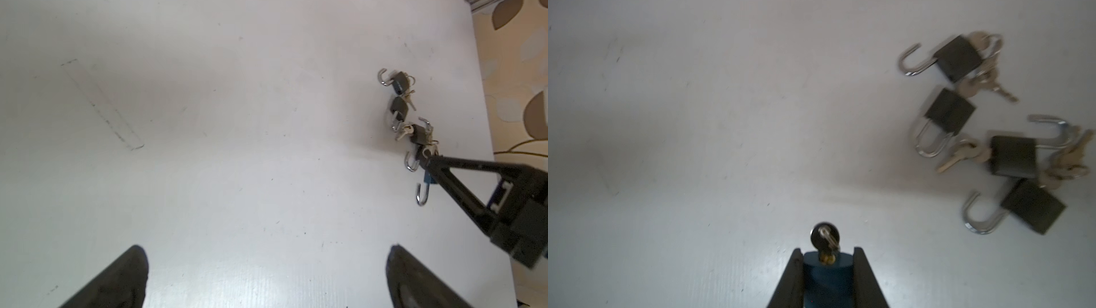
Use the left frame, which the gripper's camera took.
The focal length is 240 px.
The gripper tips — how far from the shackle at (420, 195)? Tell me briefly.
=> From the fingertips, the distance to the shackle at (420, 195) comes to 417 mm.
